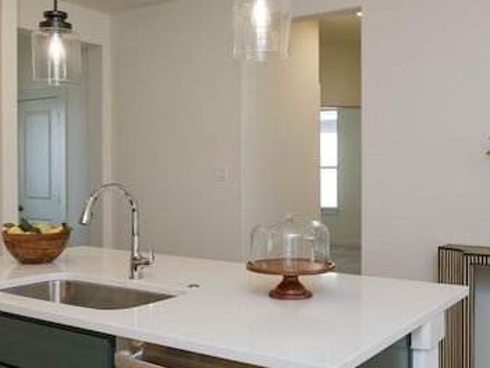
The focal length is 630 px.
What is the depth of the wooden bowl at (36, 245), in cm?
258.2
